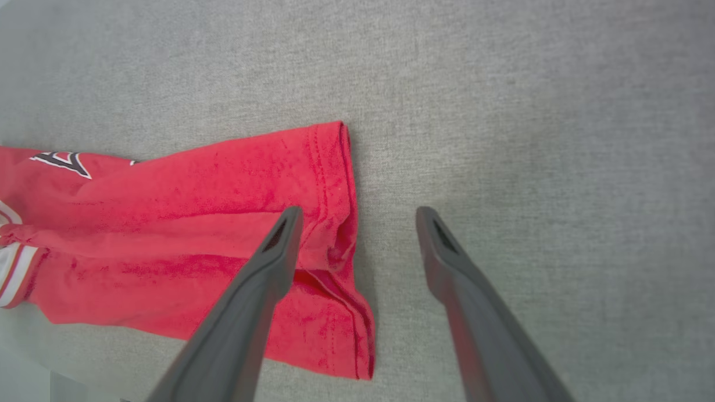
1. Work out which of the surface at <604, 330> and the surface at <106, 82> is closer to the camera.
the surface at <604, 330>
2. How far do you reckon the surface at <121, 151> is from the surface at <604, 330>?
33.0 centimeters
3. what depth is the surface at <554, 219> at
13.3 centimeters
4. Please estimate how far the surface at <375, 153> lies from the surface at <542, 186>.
8.4 centimeters
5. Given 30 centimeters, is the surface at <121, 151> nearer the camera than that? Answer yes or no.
yes
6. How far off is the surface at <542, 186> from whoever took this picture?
13.5 centimeters
